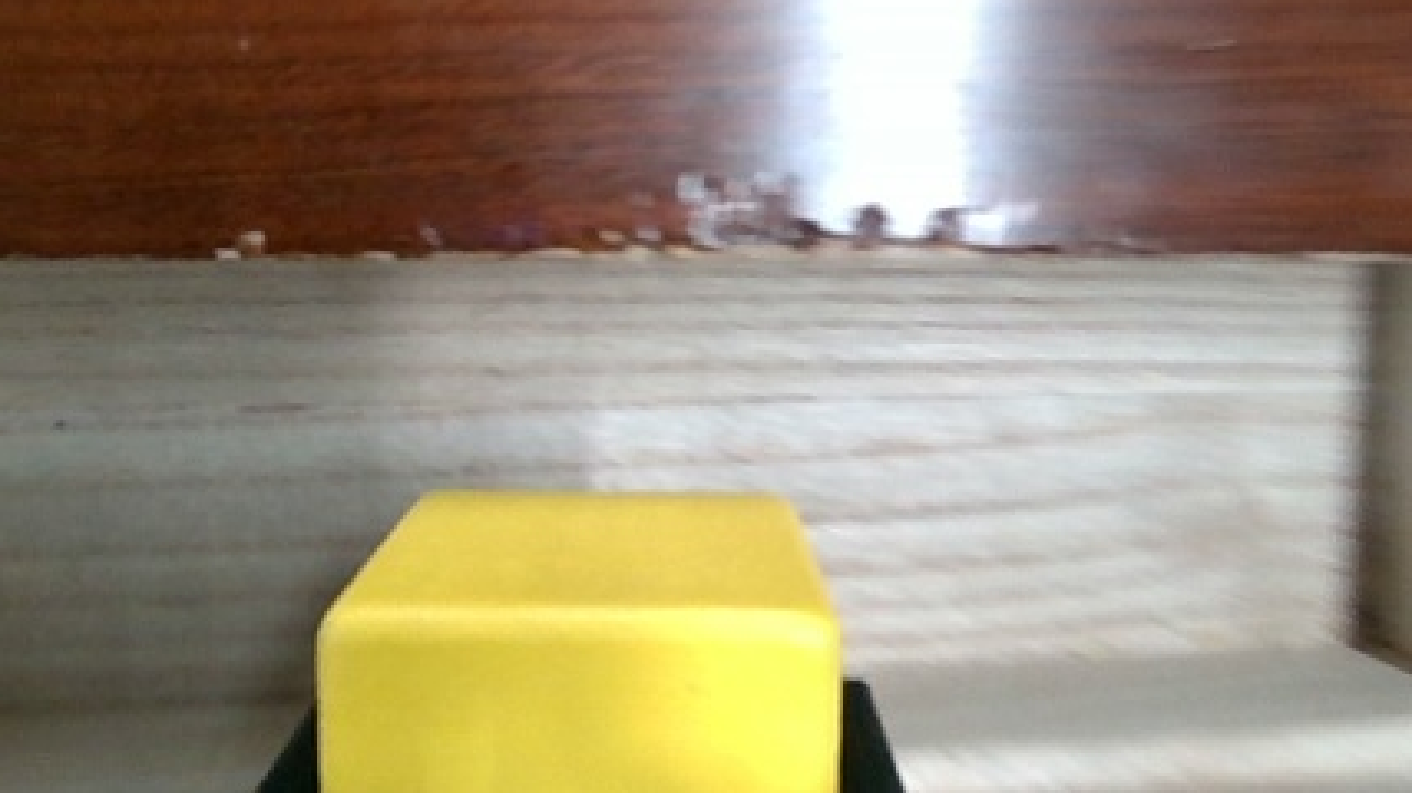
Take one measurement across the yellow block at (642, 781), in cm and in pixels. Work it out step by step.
True size ≈ 5.0 cm
Opposite edges: (319, 781), (838, 781)
Size in pixels = 838 − 319 = 519 px
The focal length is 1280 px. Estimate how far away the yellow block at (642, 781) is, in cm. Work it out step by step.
Depth = focal length × true size / size in pixels = 1280 × 5.0 / 519 = 12.3 cm
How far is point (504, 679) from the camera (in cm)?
12.3
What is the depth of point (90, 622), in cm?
23.9
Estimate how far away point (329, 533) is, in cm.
24.2
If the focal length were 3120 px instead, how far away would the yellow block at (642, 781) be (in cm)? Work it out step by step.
Depth = focal length × true size / size in pixels = 3120 × 5.0 / 519 = 30.1 cm
